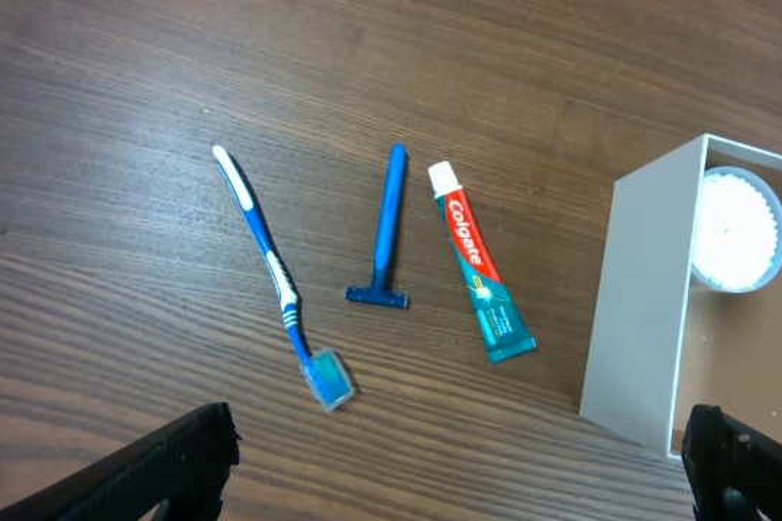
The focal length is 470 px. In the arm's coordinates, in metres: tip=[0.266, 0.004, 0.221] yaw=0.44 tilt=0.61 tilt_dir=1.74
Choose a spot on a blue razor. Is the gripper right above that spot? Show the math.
Blue razor: at (375, 294)
Going straight down, the gripper lands at: (395, 353)
Gap right in the image ≈ -0.015 m
Gap up in the image ≈ 0.040 m
Image right, in the arm's axes = (cos(yaw), sin(yaw)) = (cos(0.44), sin(0.44)) = (0.905, 0.426)
Image up, in the arm's axes = (-sin(yaw), cos(yaw)) = (-0.426, 0.905)
Move = gap right × image right + gap up × image up = -0.015 × (0.905, 0.426) + 0.040 × (-0.426, 0.905) = (-0.031, 0.030) m
Goal = tip + move = (0.266, 0.004) + (-0.031, 0.030) = (0.235, 0.034) m
Distance to move = √((-0.031)² + 0.030²) = 0.043 m
Lined up (within 0.02 m)? 0.043 ≥ 0.02, so no
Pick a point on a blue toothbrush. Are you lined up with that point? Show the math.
Blue toothbrush: at (320, 366)
Going straight down, the gripper lands at: (395, 353)
Gap right in the image ≈ -0.049 m
Gap up in the image ≈ -0.008 m
Image right, in the arm's axes = (cos(yaw), sin(yaw)) = (cos(0.44), sin(0.44)) = (0.905, 0.426)
Image up, in the arm's axes = (-sin(yaw), cos(yaw)) = (-0.426, 0.905)
Move = gap right × image right + gap up × image up = -0.049 × (0.905, 0.426) + (-0.008) × (-0.426, 0.905) = (-0.041, -0.028) m
Goal = tip + move = (0.266, 0.004) + (-0.041, -0.028) = (0.225, -0.024) m
Distance to move = √((-0.041)² + (-0.028)²) = 0.050 m
Lined up (within 0.02 m)? 0.050 ≥ 0.02, so no
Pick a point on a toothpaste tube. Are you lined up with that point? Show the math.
Toothpaste tube: at (507, 337)
Going straight down, the gripper lands at: (395, 353)
Gap right in the image ≈ 0.076 m
Gap up in the image ≈ 0.012 m
Image right, in the arm's axes = (cos(yaw), sin(yaw)) = (cos(0.44), sin(0.44)) = (0.905, 0.426)
Image up, in the arm's axes = (-sin(yaw), cos(yaw)) = (-0.426, 0.905)
Move = gap right × image right + gap up × image up = 0.076 × (0.905, 0.426) + 0.012 × (-0.426, 0.905) = (0.064, 0.043) m
Goal = tip + move = (0.266, 0.004) + (0.064, 0.043) = (0.330, 0.047) m
Distance to move = √(0.064² + 0.043²) = 0.077 m
Lined up (within 0.02 m)? 0.077 ≥ 0.02, so no
